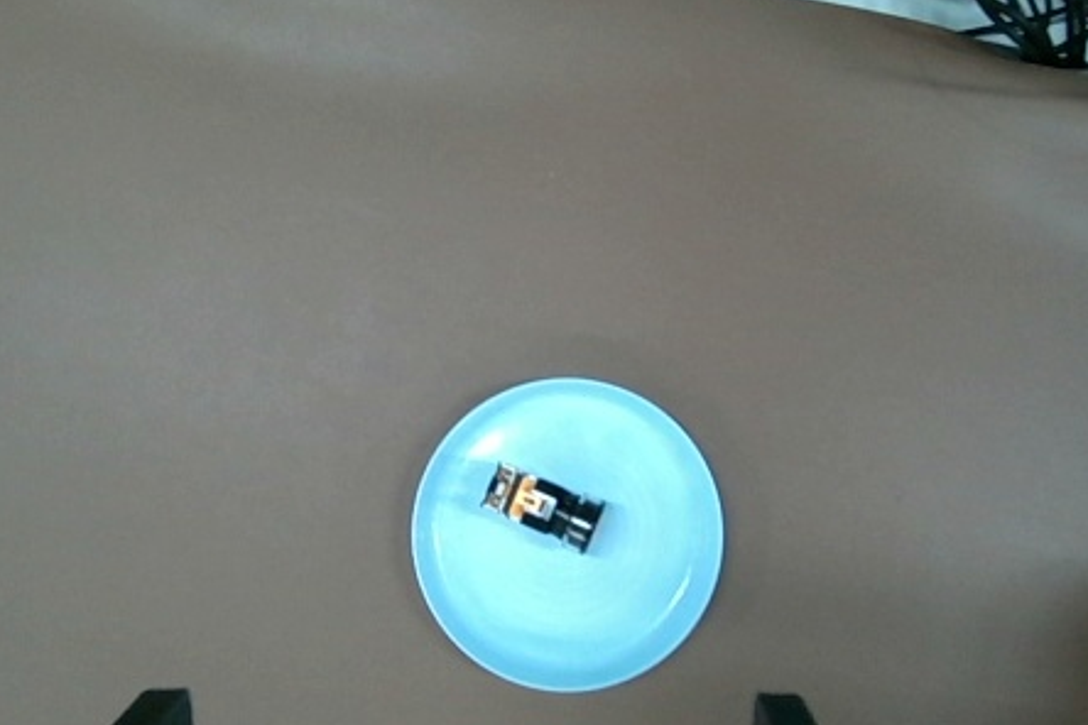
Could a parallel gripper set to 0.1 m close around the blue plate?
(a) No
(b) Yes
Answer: (a) No
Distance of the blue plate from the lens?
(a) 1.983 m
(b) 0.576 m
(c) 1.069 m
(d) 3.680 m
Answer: (b) 0.576 m
